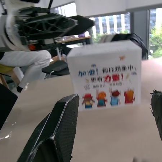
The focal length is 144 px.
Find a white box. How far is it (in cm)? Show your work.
Pixel: (106, 76)
Opposite edges: (71, 79), (141, 71)
Size in the image = √((141 - 71)² + (79 - 71)²) = 70 px
Physical size ≈ 15.6 cm
Distance from the camera = focal length · physical size / size in the image = 144 · 15.6 / 70 = 32.1 cm
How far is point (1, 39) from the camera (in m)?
0.243
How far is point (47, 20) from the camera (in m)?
0.189
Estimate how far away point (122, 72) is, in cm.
31.6
